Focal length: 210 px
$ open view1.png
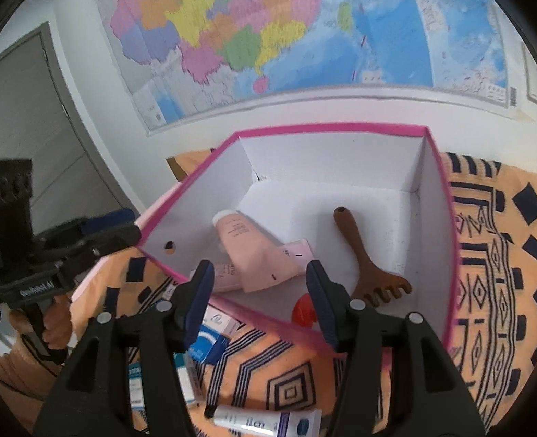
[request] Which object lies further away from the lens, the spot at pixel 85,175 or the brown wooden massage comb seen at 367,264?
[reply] the spot at pixel 85,175
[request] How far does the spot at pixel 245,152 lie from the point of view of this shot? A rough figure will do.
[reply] 14 in
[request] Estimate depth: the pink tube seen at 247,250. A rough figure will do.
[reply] 9 in
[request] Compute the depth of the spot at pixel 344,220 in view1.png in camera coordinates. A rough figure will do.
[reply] 10 in
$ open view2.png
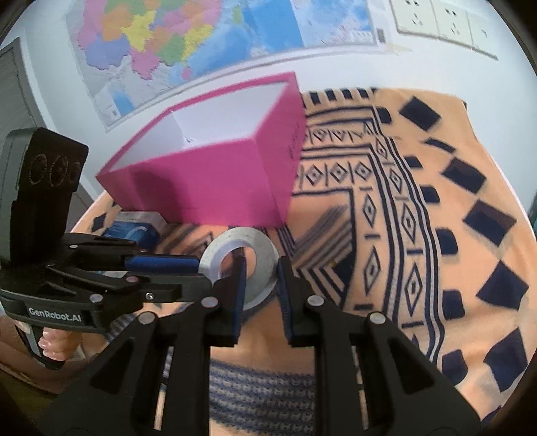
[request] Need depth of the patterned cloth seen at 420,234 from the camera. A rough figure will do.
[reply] 6 in
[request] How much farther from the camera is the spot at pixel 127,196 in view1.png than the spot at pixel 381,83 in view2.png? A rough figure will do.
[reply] 37 in
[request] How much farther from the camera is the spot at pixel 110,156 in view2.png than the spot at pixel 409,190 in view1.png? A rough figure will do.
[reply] 20 in
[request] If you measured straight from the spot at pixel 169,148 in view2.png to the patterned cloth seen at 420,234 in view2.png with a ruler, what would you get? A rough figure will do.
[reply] 18 in
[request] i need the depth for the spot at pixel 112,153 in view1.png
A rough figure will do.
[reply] 39 in
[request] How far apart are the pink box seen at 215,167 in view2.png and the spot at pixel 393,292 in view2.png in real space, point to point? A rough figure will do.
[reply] 7 in
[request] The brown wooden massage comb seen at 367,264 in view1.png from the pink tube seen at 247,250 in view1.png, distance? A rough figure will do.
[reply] 5 in
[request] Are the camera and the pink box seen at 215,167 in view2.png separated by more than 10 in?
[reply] no
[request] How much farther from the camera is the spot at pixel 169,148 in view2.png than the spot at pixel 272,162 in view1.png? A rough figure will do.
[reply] 3 in
